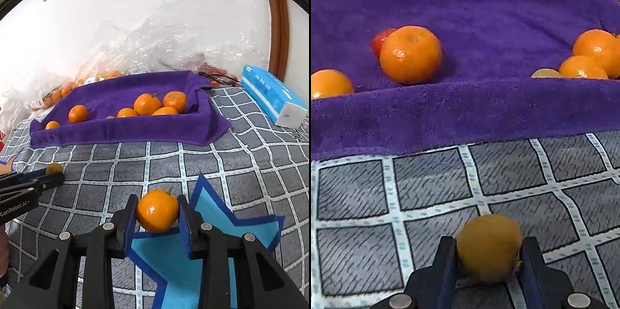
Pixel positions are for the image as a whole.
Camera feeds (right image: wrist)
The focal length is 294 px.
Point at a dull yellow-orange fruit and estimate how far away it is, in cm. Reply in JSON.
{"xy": [489, 254], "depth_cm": 10.8}
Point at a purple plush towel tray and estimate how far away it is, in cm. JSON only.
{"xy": [473, 121], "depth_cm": 15.4}
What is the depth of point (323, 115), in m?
0.127
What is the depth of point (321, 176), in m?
0.140
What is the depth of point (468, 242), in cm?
11.0
